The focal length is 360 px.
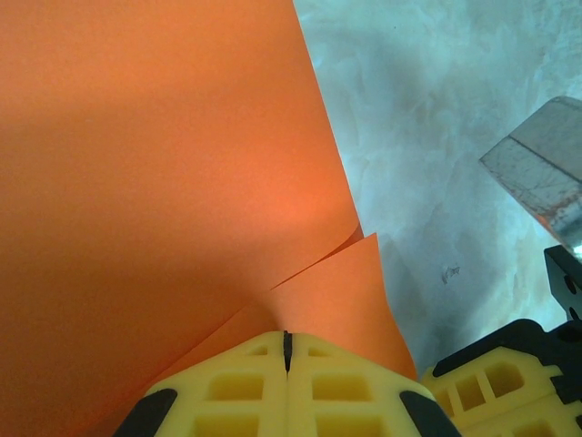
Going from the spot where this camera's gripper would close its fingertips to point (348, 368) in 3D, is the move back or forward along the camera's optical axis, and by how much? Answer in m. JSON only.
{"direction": "back", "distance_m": 0.022}

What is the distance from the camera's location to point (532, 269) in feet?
0.698

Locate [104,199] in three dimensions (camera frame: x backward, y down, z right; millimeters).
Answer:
(-70, -4, -36)

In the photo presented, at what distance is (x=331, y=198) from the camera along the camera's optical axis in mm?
108

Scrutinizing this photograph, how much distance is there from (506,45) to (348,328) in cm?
17.4

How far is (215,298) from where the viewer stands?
85 mm

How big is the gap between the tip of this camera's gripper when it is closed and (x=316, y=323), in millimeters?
15

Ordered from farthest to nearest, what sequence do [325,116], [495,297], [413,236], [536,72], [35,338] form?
1. [536,72]
2. [495,297]
3. [413,236]
4. [325,116]
5. [35,338]

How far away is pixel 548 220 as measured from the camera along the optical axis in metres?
0.064

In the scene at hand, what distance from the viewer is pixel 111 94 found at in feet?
0.232

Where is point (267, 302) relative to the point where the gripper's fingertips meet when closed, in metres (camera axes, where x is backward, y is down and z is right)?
(0.000, -0.013, -0.005)

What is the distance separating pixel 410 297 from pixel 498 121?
111 millimetres

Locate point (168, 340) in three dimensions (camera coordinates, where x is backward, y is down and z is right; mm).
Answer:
(-78, 26, -26)

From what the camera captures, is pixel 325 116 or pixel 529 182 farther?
pixel 325 116

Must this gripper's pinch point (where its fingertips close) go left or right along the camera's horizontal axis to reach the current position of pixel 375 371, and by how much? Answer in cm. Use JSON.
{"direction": "right", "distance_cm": 1.7}

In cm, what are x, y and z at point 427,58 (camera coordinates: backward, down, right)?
(-14.0, -6.4, 5.7)

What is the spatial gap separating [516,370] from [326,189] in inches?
3.14

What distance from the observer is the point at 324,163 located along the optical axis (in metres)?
0.106

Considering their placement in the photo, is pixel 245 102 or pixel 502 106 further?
pixel 502 106

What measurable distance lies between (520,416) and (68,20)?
0.471 ft

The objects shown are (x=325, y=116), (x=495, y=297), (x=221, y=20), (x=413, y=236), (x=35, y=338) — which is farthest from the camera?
(x=495, y=297)

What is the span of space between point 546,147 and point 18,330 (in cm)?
10.9

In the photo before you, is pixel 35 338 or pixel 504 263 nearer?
pixel 35 338

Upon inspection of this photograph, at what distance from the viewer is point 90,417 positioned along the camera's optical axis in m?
0.069

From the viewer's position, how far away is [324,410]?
0.191 feet

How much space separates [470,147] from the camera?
0.163 m

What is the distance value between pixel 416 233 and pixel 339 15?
0.081 m
